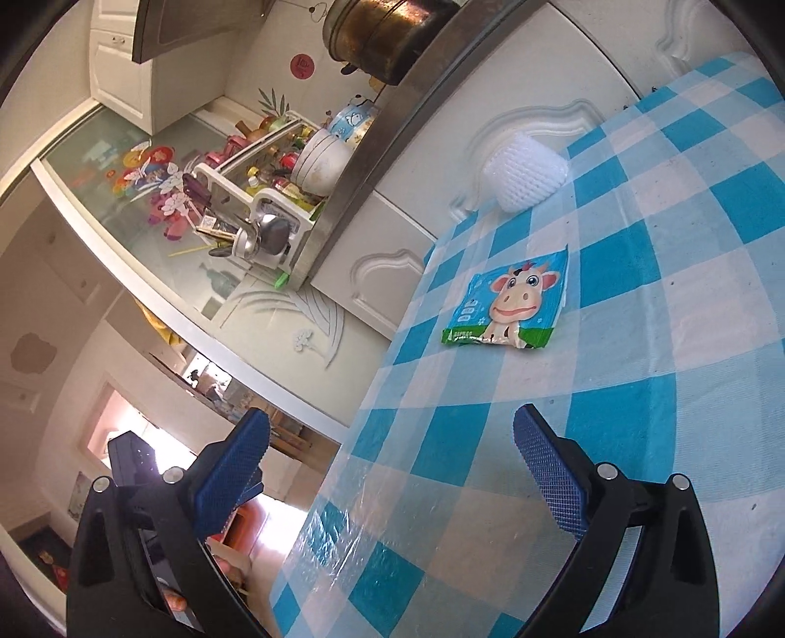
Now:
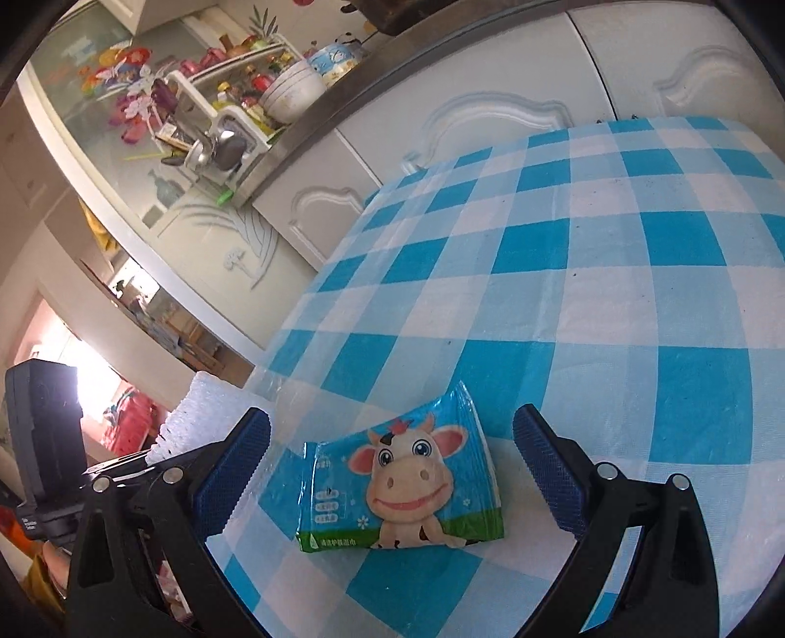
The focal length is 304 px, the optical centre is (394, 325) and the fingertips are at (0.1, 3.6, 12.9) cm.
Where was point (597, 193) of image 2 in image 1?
[659, 181]
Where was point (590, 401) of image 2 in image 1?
[730, 434]
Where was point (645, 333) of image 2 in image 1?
[767, 329]
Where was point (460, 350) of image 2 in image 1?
[567, 408]
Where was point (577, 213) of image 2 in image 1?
[649, 210]
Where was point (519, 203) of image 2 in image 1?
[585, 219]
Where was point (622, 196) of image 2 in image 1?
[685, 176]
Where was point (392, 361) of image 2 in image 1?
[489, 433]
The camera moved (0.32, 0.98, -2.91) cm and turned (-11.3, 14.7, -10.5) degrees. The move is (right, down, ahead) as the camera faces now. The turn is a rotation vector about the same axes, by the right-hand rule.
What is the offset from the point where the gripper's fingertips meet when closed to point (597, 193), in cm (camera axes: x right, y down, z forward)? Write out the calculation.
Same point in image 1: (659, 181)
Lens distortion: too large to triangulate
Estimated depth ~ 18.7 cm
Right of the camera ~ 16.4 cm
Down from the camera ~ -10.7 cm
Offset = (right, down, depth) - fingertips = (16.4, -10.7, 18.7) - (0.1, 3.6, 12.9) = (16.3, -14.3, 5.8) cm
Between the fingers? no
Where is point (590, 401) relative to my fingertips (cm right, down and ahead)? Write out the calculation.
Same point in image 1: (730, 434)
Lens distortion: too large to triangulate
Estimated depth ~ 11.4 cm
Right of the camera ~ 8.9 cm
Down from the camera ~ 3.5 cm
Offset = (right, down, depth) - fingertips = (8.9, 3.5, 11.4) - (0.1, 3.6, 12.9) = (8.8, -0.1, -1.5) cm
Between the fingers? no
